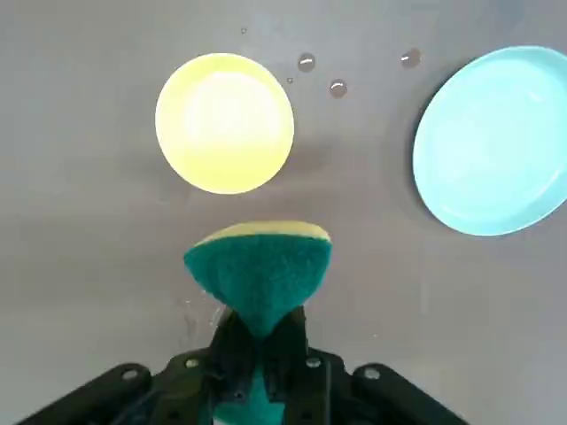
What's the distance from my viewpoint to the point at x=327, y=117?
A. 6.5 inches
B. 13.4 inches
C. 3.2 inches
D. 1.5 inches
B. 13.4 inches
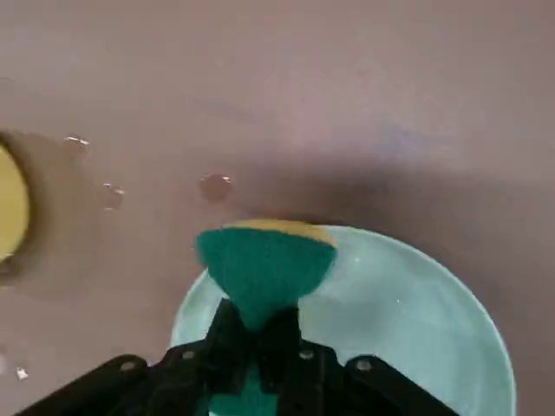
What's the distance from my viewpoint to the point at x=437, y=100?
A. 6.5 inches
B. 12.8 inches
A. 6.5 inches
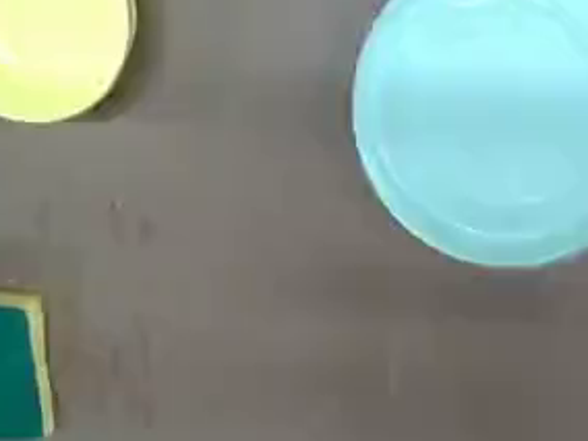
What's the distance from my viewpoint to the point at x=500, y=158?
A. 12.2 inches
B. 7.9 inches
C. 29.0 inches
D. 18.8 inches
D. 18.8 inches
